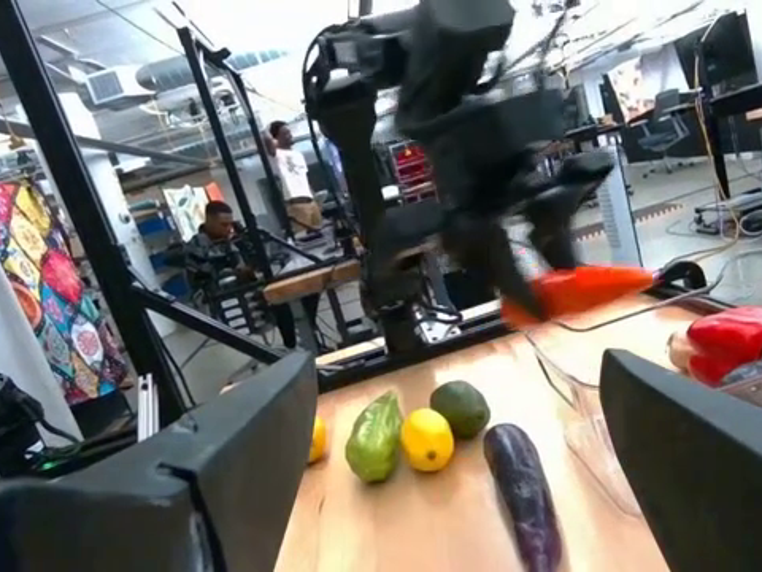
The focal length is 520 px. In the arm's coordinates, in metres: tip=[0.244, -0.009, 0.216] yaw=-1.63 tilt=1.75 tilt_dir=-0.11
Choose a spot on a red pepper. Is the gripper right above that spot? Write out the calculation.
Red pepper: pixel (745, 334)
Where the gripper would land: below the image
Offset right in the image ≈ 0.232 m
Offset up in the image ≈ 0.300 m
Image right, in the arm's axes = (cos(yaw), sin(yaw)) = (cos(-1.63), sin(-1.63)) = (-0.059, -0.998)
Image up, in the arm's axes = (-sin(yaw), cos(yaw)) = (0.998, -0.059)
Move = offset right · image right + offset up · image up = 0.232 · (-0.059, -0.998) + 0.300 · (0.998, -0.059) = (0.286, -0.249) m
Target = tip + move = (0.244, -0.009) + (0.286, -0.249) = (0.530, -0.258) m
Length of the move = √(0.286² + (-0.249)²) = 0.379 m
Lined up (within 0.02 m)? 0.379 ≥ 0.02, so no
